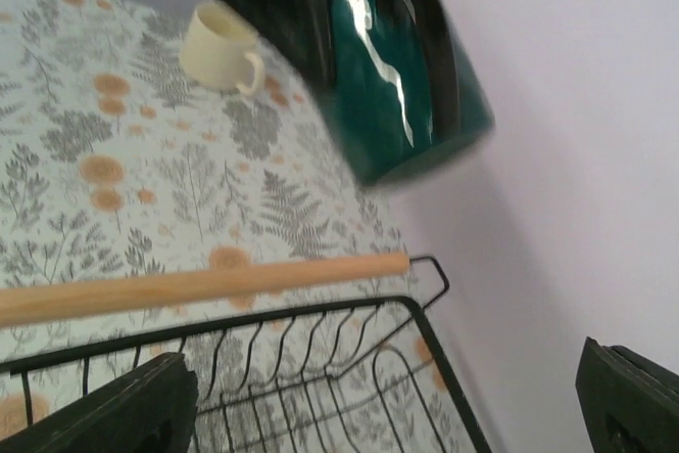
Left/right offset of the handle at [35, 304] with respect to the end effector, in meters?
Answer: 0.166m left
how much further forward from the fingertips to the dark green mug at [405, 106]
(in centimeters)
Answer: Approximately 11.7cm
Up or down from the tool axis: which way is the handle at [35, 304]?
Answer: Down
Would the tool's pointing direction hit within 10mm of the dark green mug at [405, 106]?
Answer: No
